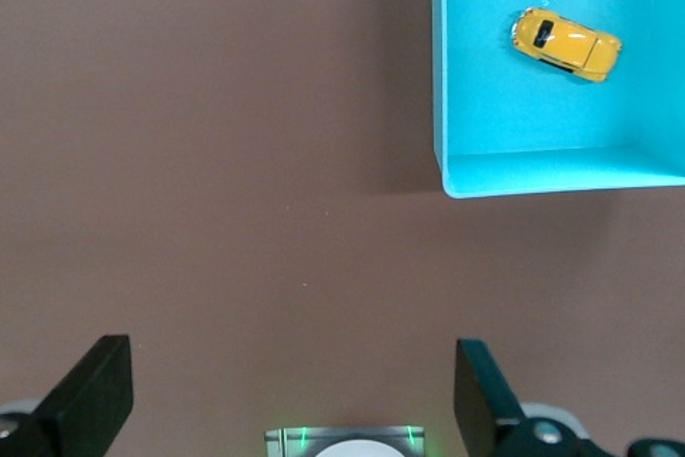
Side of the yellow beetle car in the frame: right.
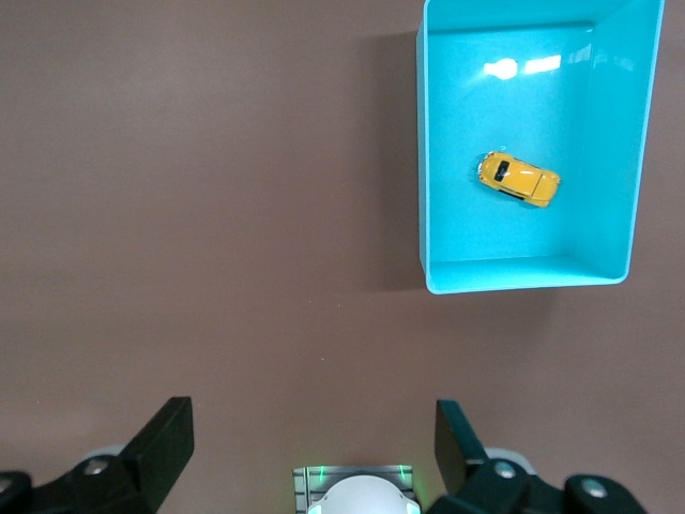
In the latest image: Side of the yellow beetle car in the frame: right.
